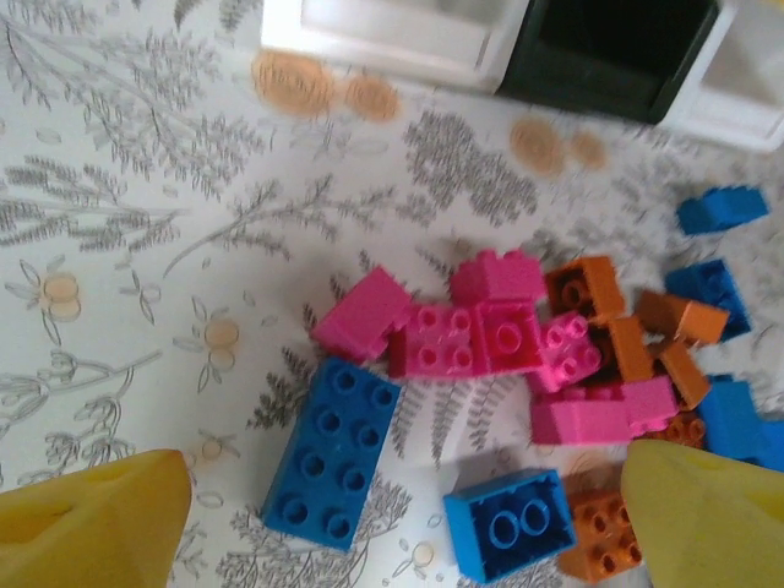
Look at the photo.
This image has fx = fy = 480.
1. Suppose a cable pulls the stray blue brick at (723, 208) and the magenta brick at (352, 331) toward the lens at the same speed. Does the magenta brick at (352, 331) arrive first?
yes
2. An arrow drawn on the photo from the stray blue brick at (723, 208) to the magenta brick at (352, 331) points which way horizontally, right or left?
left
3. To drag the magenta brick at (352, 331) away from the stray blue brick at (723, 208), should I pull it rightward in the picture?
no
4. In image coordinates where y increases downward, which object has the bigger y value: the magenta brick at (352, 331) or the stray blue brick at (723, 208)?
the magenta brick
